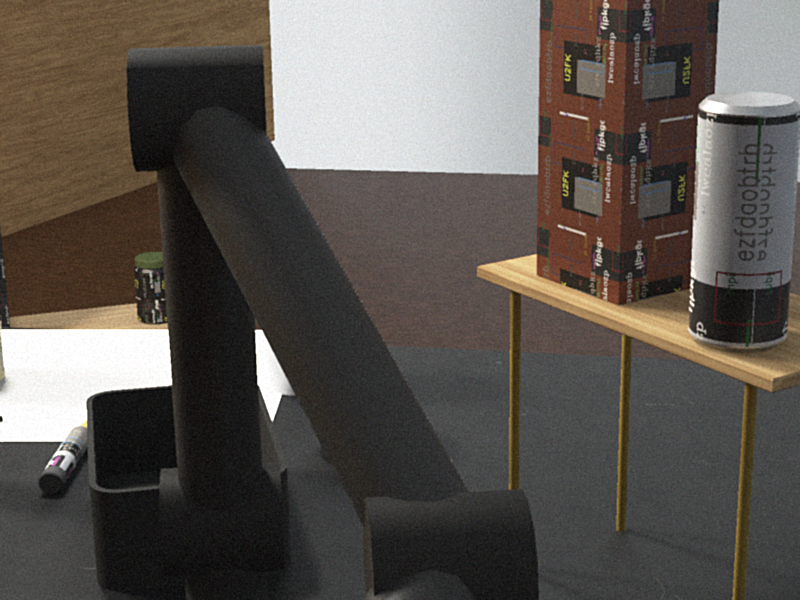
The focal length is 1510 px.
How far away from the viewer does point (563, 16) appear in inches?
35.06

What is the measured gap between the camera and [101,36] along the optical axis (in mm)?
5377

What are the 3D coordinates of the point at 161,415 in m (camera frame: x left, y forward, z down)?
(0.185, 1.171, 0.090)

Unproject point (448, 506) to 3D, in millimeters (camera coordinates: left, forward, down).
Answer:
(-20, 620, 85)

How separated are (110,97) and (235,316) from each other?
4836mm

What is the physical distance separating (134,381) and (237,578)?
1.876 feet

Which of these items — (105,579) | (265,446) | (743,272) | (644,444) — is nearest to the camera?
(743,272)

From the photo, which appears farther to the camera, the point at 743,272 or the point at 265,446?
the point at 265,446

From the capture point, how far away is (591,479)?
116.3cm

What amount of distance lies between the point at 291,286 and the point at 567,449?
1.916 feet

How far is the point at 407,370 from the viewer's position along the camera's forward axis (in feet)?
4.600

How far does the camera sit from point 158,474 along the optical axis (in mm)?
1177

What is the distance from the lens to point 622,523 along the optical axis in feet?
3.525

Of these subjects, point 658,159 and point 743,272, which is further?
point 658,159

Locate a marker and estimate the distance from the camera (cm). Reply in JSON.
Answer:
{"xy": [64, 460], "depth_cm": 116.9}

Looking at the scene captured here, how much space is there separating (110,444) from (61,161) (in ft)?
13.939

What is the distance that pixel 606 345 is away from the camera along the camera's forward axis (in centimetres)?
389.5

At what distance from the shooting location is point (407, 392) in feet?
2.170
